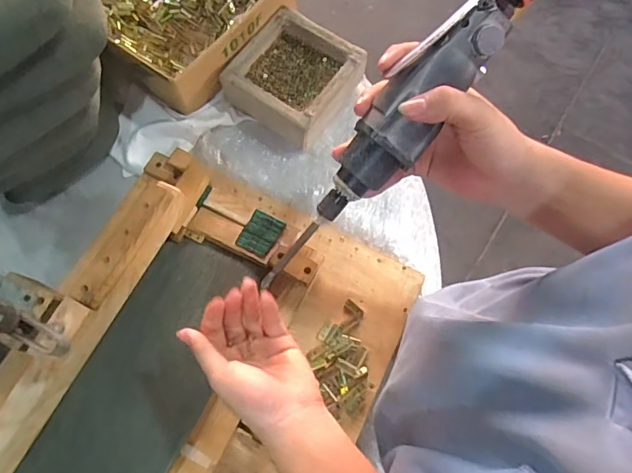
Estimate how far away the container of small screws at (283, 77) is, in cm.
76.6
